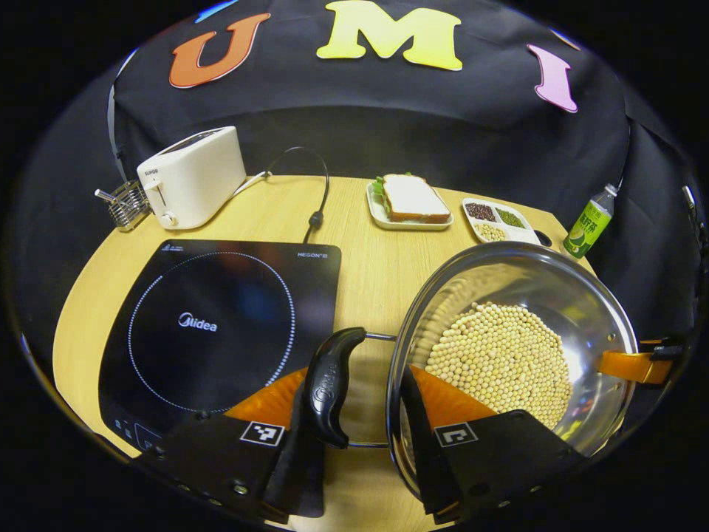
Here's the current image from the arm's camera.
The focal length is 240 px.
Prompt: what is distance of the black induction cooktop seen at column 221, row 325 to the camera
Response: 7.3 in

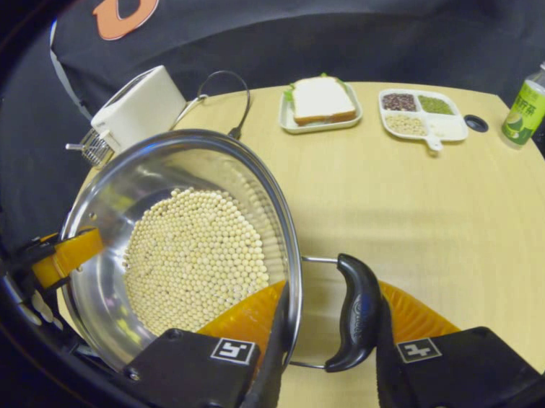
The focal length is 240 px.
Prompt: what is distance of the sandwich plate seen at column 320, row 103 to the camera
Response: 14.6 in

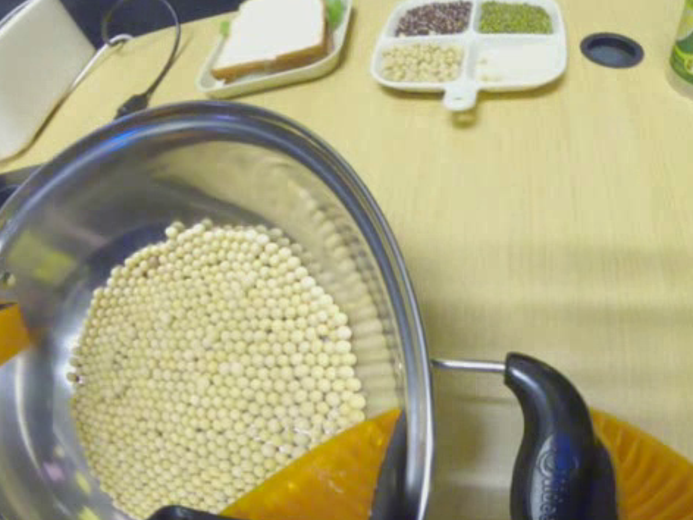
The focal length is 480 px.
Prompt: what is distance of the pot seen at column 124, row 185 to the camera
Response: 9.6 in

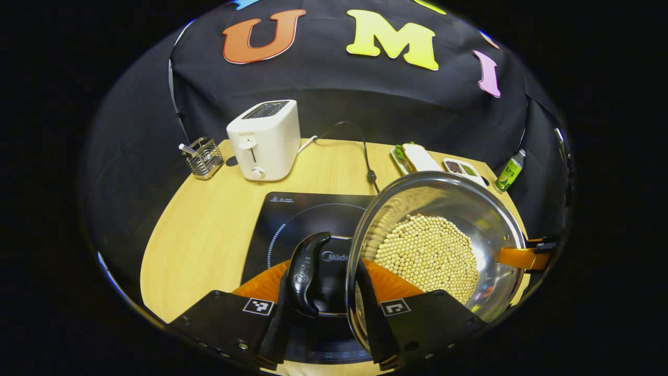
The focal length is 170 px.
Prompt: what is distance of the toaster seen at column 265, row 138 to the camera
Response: 10.8 in

